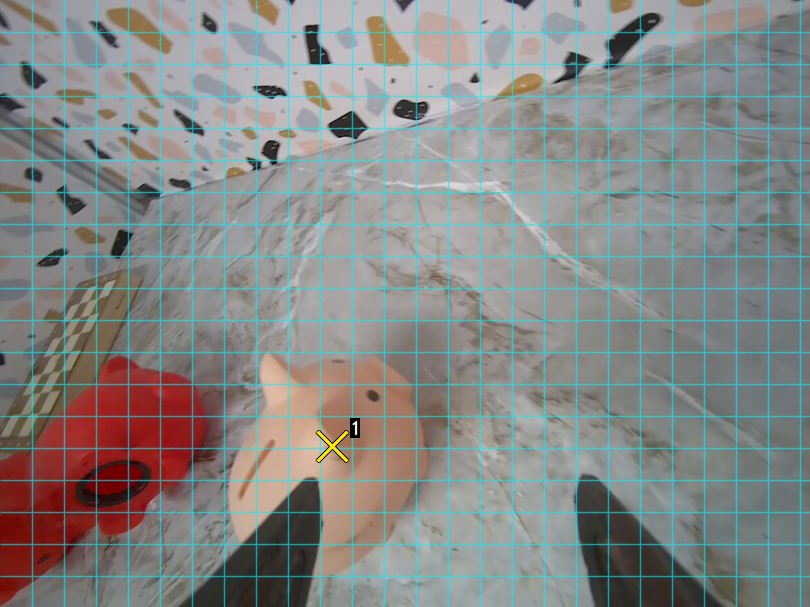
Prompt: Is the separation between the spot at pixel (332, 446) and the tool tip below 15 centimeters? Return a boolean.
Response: true

